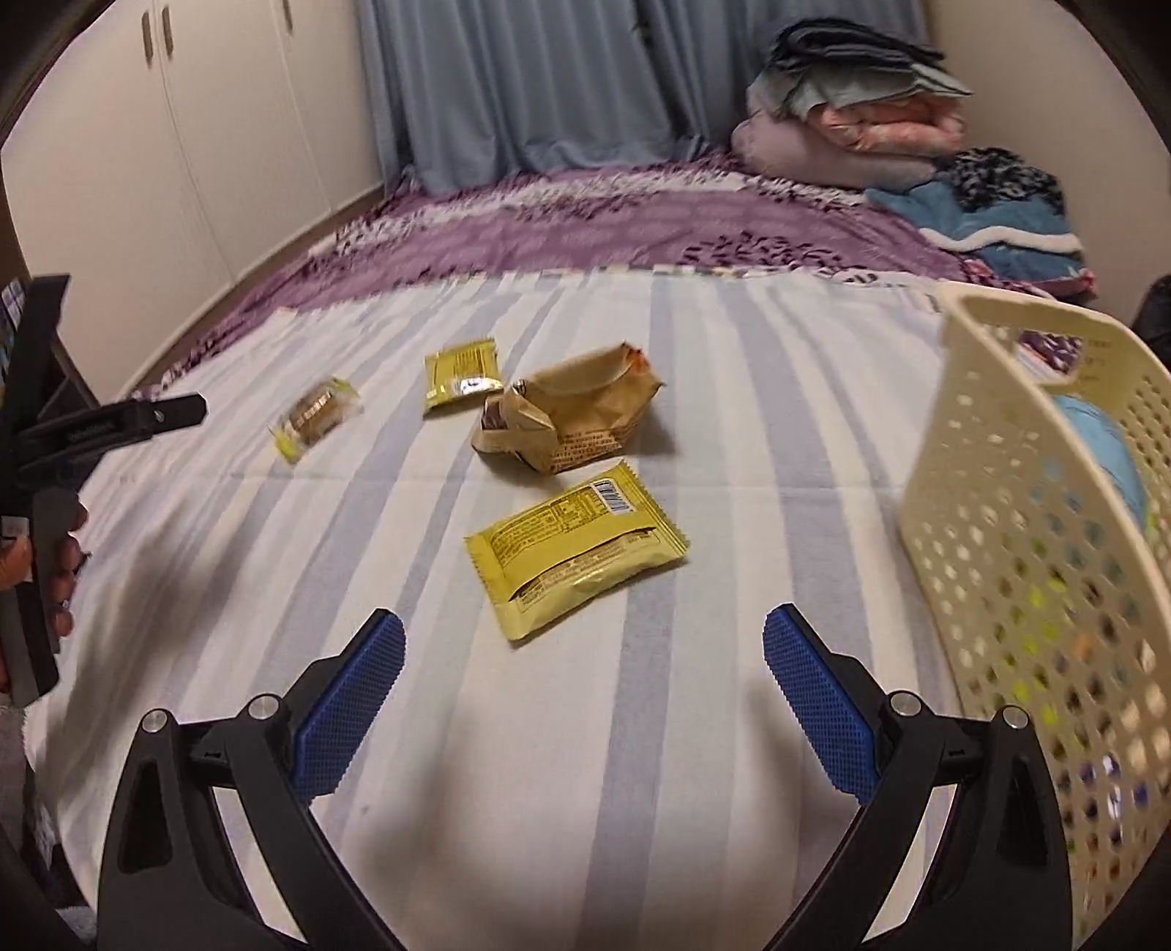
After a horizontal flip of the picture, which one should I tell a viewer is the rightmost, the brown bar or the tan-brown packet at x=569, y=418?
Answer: the brown bar
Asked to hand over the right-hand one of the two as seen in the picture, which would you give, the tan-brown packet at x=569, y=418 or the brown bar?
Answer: the tan-brown packet
